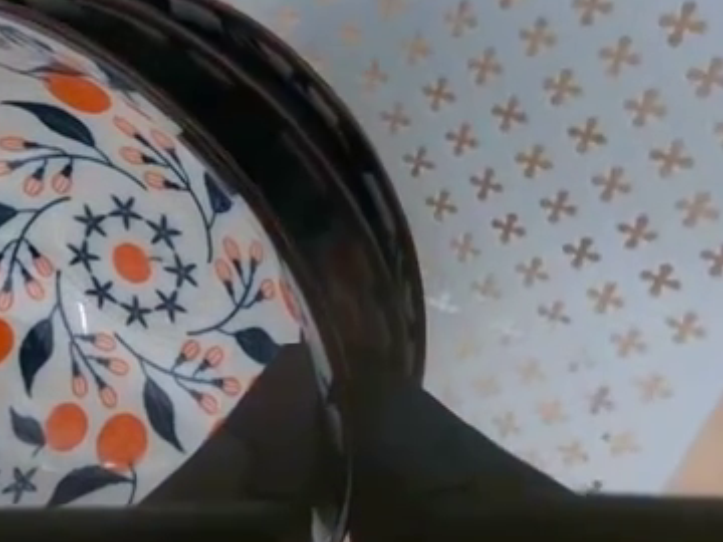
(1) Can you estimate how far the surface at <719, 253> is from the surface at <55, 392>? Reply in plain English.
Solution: ~5.6 in
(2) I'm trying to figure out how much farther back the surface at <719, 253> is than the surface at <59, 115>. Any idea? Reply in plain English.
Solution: About 1.0 in.
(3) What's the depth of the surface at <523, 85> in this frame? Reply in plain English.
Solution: About 5.6 in.
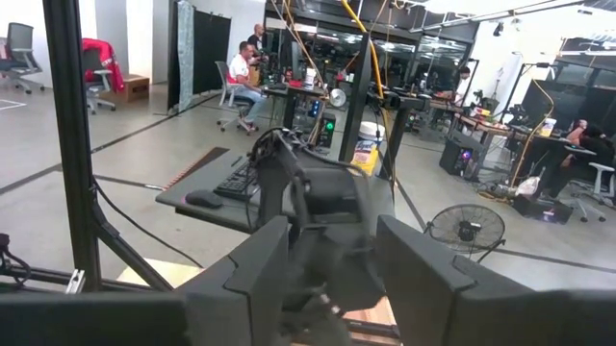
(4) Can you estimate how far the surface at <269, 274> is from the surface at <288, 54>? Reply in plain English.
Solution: ~169.4 in
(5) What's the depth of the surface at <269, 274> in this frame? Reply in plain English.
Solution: About 2.9 in.
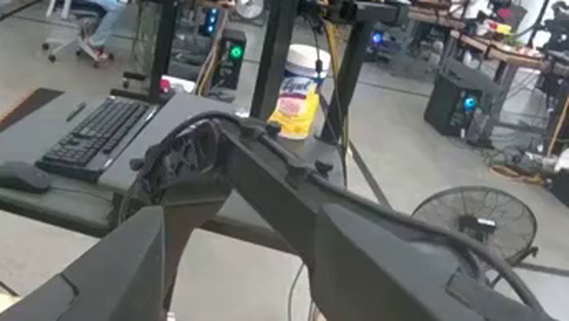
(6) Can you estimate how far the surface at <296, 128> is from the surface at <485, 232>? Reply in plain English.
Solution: ~67.5 in
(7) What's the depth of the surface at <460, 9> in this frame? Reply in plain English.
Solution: About 220.2 in.
